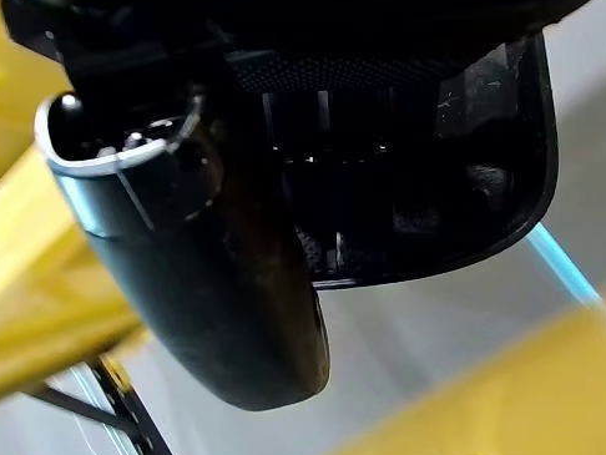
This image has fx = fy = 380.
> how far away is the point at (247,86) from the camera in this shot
6.3 cm
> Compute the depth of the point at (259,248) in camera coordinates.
7.0 cm
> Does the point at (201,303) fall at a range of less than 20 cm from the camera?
yes
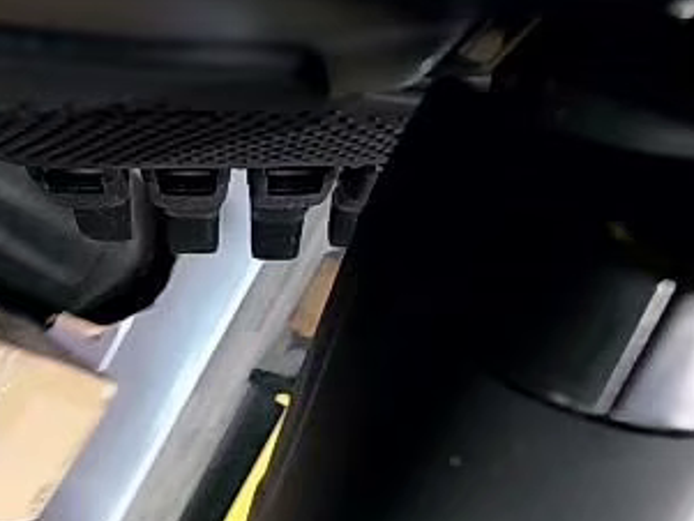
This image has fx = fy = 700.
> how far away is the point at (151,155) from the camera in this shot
9.4 cm
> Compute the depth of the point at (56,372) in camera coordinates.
49.7 cm
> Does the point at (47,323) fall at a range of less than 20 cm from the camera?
no
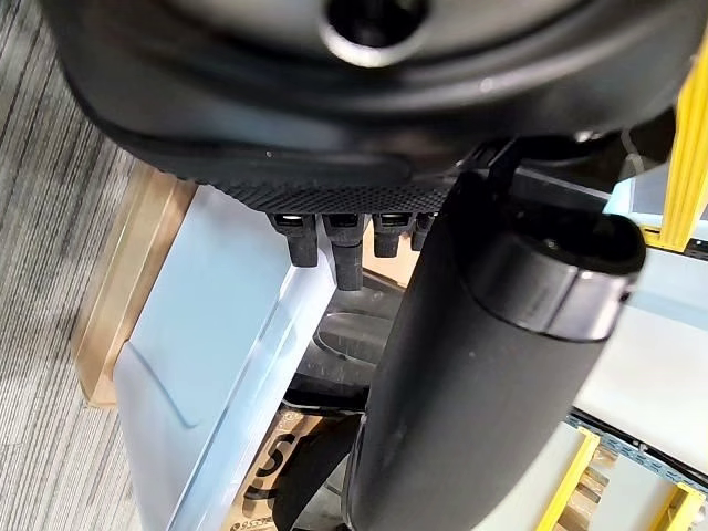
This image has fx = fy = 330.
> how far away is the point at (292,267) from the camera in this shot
22.4 cm
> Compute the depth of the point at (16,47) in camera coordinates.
37.6 cm
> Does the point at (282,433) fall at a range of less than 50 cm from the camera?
yes
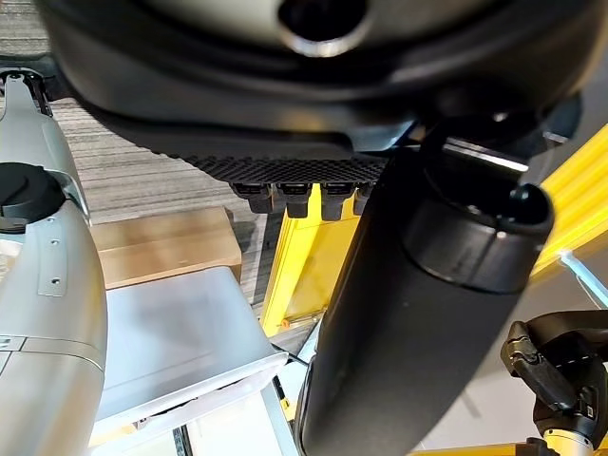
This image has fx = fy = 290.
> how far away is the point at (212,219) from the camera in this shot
85.9 cm
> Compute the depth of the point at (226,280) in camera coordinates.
78.0 cm
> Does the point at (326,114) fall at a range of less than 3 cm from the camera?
no
